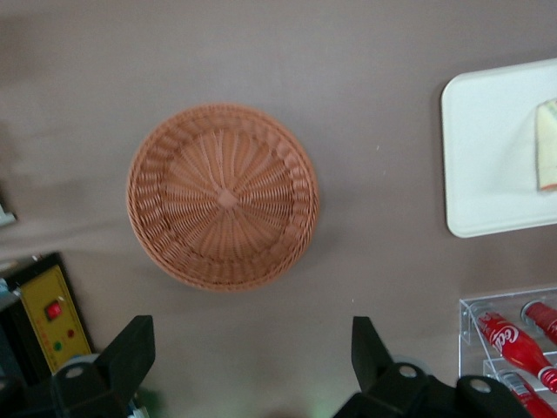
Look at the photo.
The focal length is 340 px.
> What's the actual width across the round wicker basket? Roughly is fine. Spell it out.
Twenty-nine centimetres
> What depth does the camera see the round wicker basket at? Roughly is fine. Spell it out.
Fifty-five centimetres
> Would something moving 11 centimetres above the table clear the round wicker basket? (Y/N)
Y
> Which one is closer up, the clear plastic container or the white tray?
The white tray
